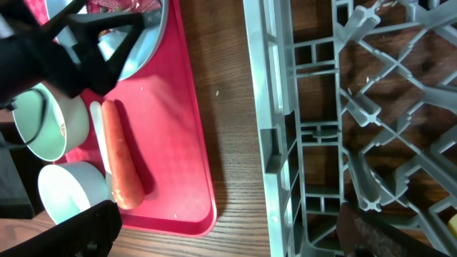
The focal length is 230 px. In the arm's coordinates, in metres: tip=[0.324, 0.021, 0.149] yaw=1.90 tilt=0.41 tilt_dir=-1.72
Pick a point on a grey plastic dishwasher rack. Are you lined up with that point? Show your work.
Grey plastic dishwasher rack: at (283, 128)
Going straight down, the gripper lands at: (258, 162)
Offset right in the picture ≈ 0.011 m
Offset up in the picture ≈ 0.016 m
Picture right, in the arm's axes = (cos(yaw), sin(yaw)) = (cos(1.90), sin(1.90)) = (-0.323, 0.946)
Picture up, in the arm's axes = (-sin(yaw), cos(yaw)) = (-0.946, -0.323)
Move = offset right × picture right + offset up × picture up = 0.011 × (-0.323, 0.946) + 0.016 × (-0.946, -0.323) = (-0.019, 0.005) m
Target = tip + move = (0.324, 0.021) + (-0.019, 0.005) = (0.305, 0.026) m
Length of the move = √((-0.019)² + 0.005²) = 0.01965 m
Lined up (within 0.02 m)? 0.01965 < 0.02, so yes
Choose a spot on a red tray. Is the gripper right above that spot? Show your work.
Red tray: at (154, 96)
Going straight down, the gripper lands at: (258, 162)
Offset right in the picture ≈ -0.158 m
Offset up in the picture ≈ 0.023 m
Picture right, in the arm's axes = (cos(yaw), sin(yaw)) = (cos(1.90), sin(1.90)) = (-0.323, 0.946)
Picture up, in the arm's axes = (-sin(yaw), cos(yaw)) = (-0.946, -0.323)
Move = offset right × picture right + offset up × picture up = -0.158 × (-0.323, 0.946) + 0.023 × (-0.946, -0.323) = (0.029, -0.157) m
Target = tip + move = (0.324, 0.021) + (0.029, -0.157) = (0.353, -0.136) m
Length of the move = √(0.029² + (-0.157)²) = 0.160 m
Lined up (within 0.02 m)? 0.160 ≥ 0.02, so no
